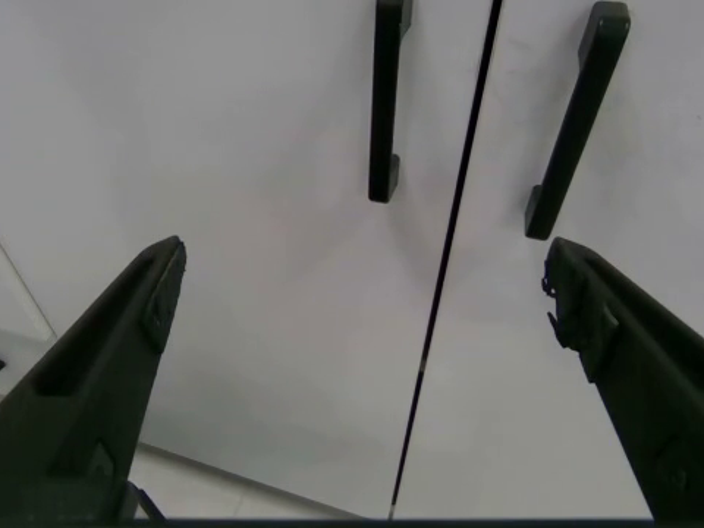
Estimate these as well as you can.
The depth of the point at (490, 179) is 254 mm.
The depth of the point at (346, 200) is 285 mm.
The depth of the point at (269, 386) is 459 mm.
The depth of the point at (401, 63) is 224 mm.
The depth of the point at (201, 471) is 667 mm.
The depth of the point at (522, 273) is 288 mm.
